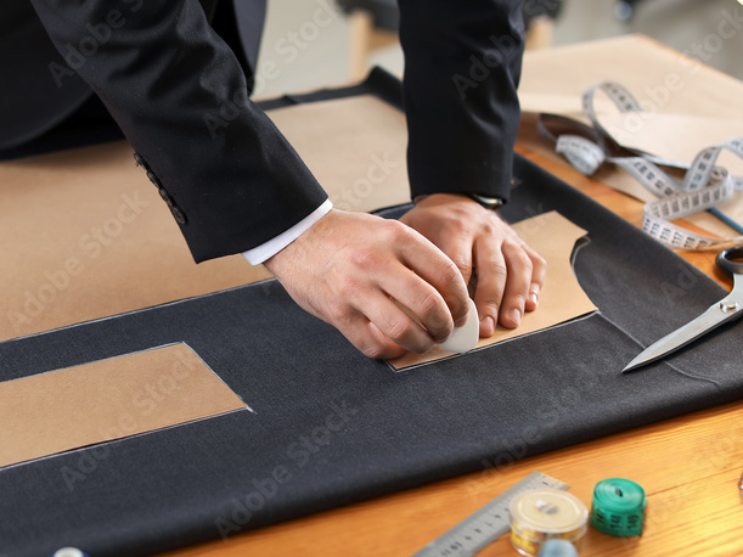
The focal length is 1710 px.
- Kindly provide the distance between the white shirt cuff at pixel (x=286, y=236) and the measuring tape at pixel (x=660, y=181). Answer in a sentence.
- A straight line from the white shirt cuff at pixel (x=286, y=236) to the measuring tape at pixel (x=660, y=181) would be 43 cm long.
- Not the pixel distance, the real one: how far is the spot at (x=138, y=39) from the spot at (x=325, y=521)? Answer in a sentence.
- Taking depth into account, the spot at (x=138, y=39) and the spot at (x=325, y=521) are 39 cm apart.
- In this picture, how far from the camera is the spot at (x=399, y=450)? Answer in a sentence.
- The spot at (x=399, y=450) lies at roughly 121 cm from the camera.
- Estimate depth: the measuring tape at pixel (x=660, y=181). Answer in a sentence.
- The estimated depth of the measuring tape at pixel (x=660, y=181) from the camera is 157 cm.
- How far back from the lens is the white shirt cuff? Answer in a sentence.
- The distance from the camera to the white shirt cuff is 134 cm.
- What's the distance from my viewpoint to the spot at (x=325, y=521)? Answer in a sentence.
- The z-distance from the camera to the spot at (x=325, y=521) is 117 cm.
- Is the spot at (x=138, y=39) at less than 100 cm from the camera? (Y/N)
- N
